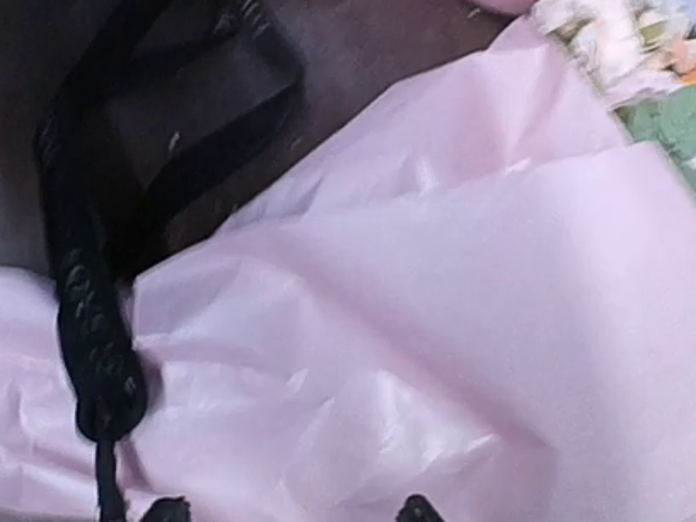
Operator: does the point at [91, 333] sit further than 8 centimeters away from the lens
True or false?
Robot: true
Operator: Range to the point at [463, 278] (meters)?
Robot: The camera is 0.174 meters from the point at [463, 278].
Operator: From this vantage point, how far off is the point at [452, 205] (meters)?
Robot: Estimated at 0.169 meters.
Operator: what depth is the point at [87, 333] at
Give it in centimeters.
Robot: It's roughly 19.1 centimeters from the lens.
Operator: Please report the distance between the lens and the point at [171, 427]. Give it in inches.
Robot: I'd estimate 8.1 inches.
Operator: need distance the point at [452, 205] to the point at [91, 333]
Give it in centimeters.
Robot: Looks like 13.1 centimeters.
